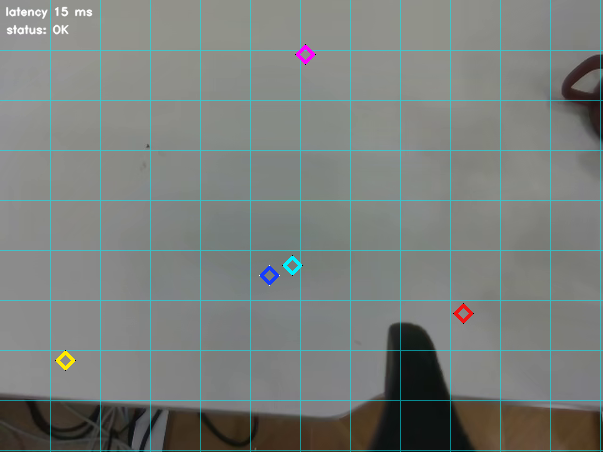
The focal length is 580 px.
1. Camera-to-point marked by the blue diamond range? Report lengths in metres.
Around 0.482 m.
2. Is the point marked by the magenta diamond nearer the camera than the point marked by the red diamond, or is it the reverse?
Pretty sure it's the point marked by the red diamond.
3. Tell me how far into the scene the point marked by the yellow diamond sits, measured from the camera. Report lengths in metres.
Its depth is about 0.443 m.
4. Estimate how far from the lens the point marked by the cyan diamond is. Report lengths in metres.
Close to 0.488 m.
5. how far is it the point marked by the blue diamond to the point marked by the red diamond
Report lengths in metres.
0.164 m or so.
